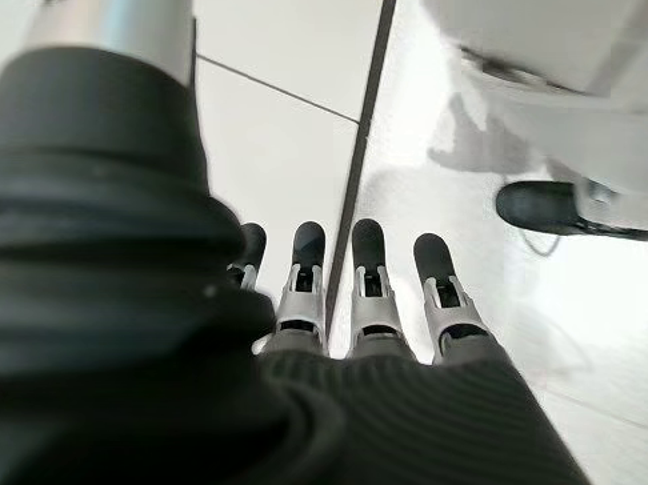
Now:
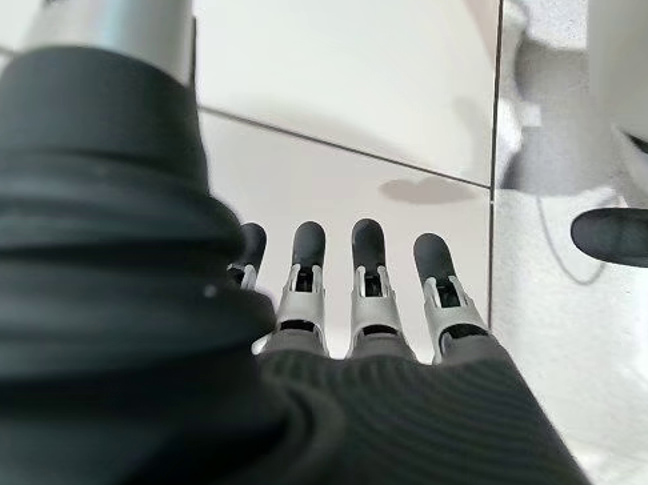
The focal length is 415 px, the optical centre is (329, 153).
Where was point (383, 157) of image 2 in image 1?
[228, 69]
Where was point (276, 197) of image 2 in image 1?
hidden
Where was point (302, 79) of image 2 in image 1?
out of view
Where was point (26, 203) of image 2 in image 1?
on the gripper
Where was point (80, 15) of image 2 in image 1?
on the gripper
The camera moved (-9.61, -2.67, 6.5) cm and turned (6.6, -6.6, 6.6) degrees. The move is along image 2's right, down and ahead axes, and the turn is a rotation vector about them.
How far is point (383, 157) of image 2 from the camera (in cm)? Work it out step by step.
Same point in image 1: (228, 69)
Lens distortion: small
With the camera's turn undone = (228, 69) rotated by (-6.6, 6.6, -6.6) degrees = (273, 128)
Disparity in x = 273 - 383 = -110 px
Pixels from centre = 273 - 329 = -56 px
Depth = (focal length · move right - pixels from centre · move ahead) / disparity = (415 · (-9.61) - (-56) · 6.5) / (-110) = (-3988.15 - (-364)) / (-110) = -3624.15 / (-110) = 32.9 cm
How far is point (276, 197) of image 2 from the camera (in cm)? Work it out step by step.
Same point in image 1: hidden, so can't triangulate
Depth by eye ≈ 23.6 cm
